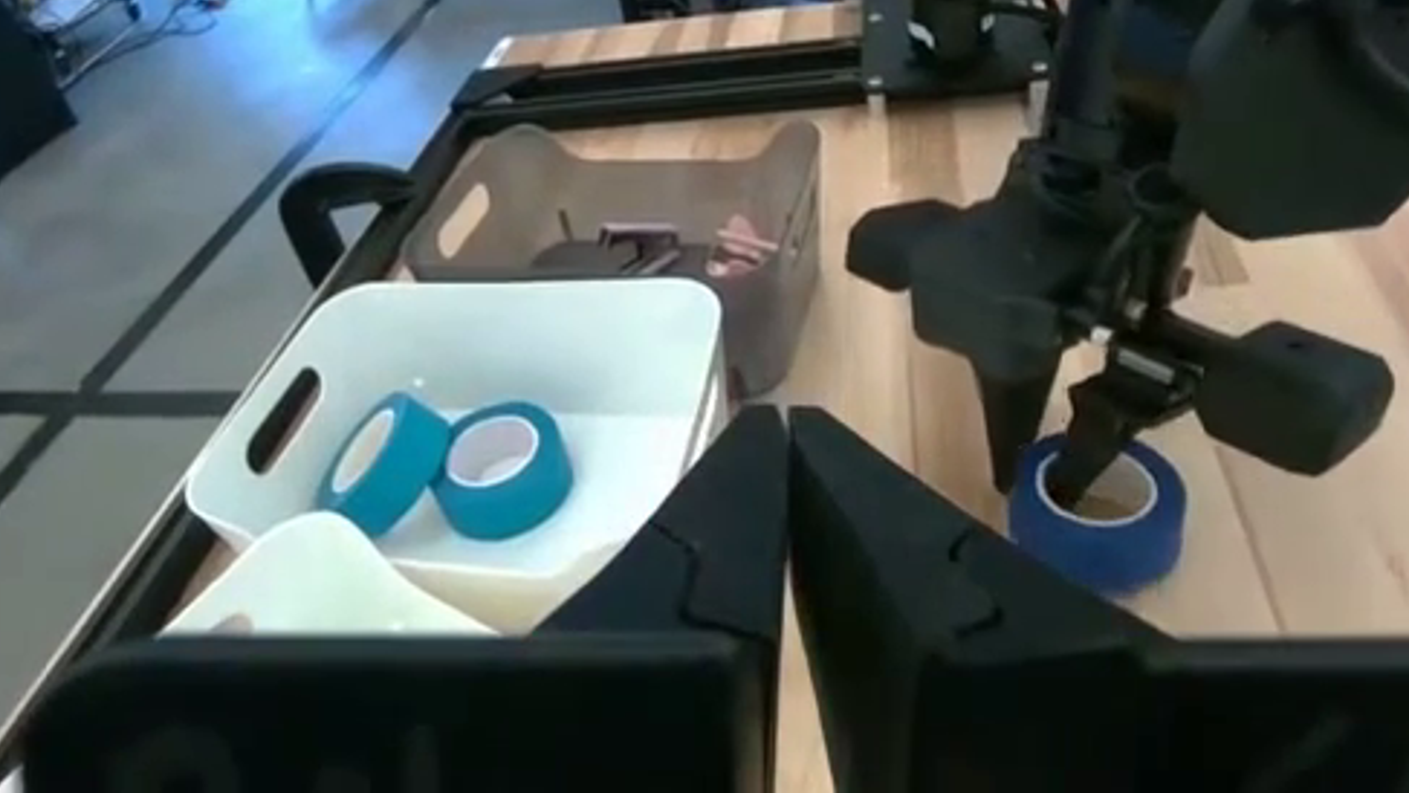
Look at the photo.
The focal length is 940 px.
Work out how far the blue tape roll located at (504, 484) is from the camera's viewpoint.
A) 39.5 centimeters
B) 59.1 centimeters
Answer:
A
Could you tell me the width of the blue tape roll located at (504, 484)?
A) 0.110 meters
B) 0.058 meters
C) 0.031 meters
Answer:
B
